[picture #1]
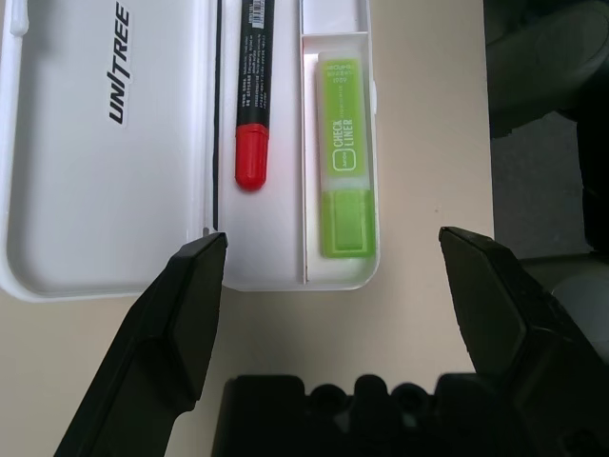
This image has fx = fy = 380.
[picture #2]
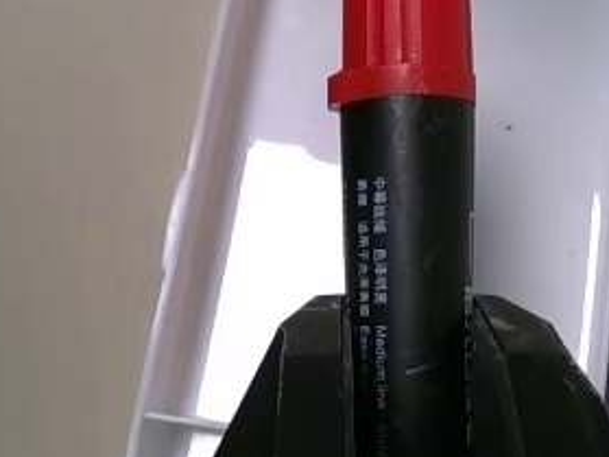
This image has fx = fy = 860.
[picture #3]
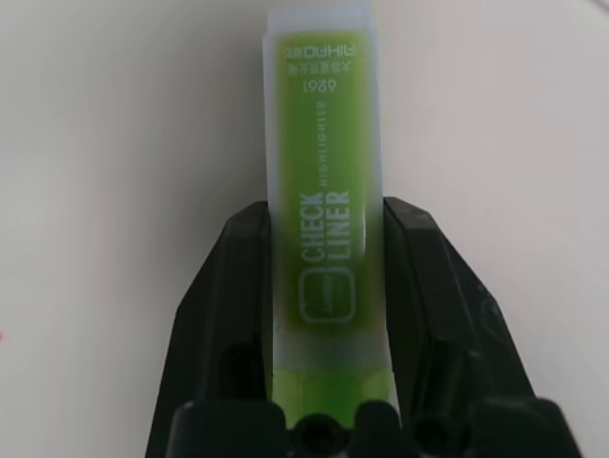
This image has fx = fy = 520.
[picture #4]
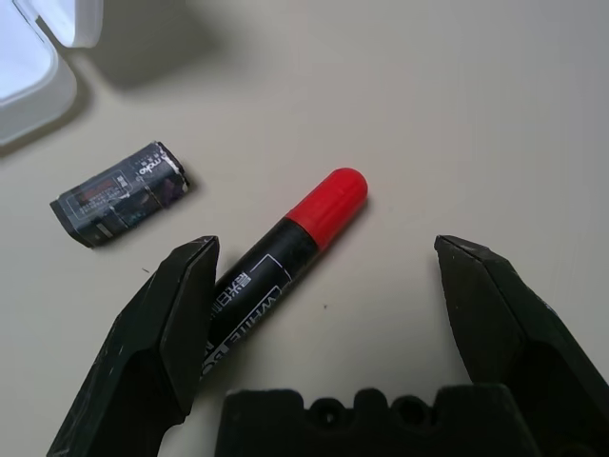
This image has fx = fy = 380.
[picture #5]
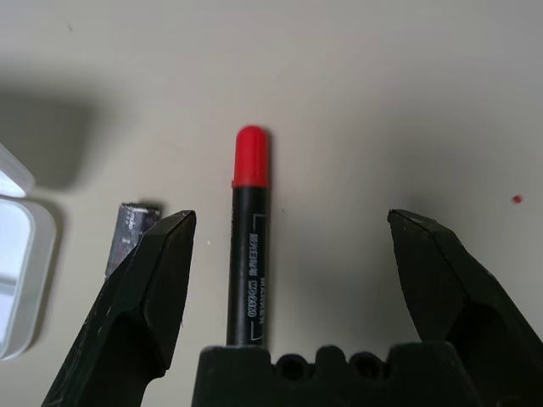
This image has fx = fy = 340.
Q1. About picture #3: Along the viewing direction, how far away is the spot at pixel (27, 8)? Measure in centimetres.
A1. Close to 15.2 centimetres.

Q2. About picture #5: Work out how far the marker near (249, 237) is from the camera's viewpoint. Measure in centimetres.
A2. Estimated at 16.1 centimetres.

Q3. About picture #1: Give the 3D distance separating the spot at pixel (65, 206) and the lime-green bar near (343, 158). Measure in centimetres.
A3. The distance is about 12.1 centimetres.

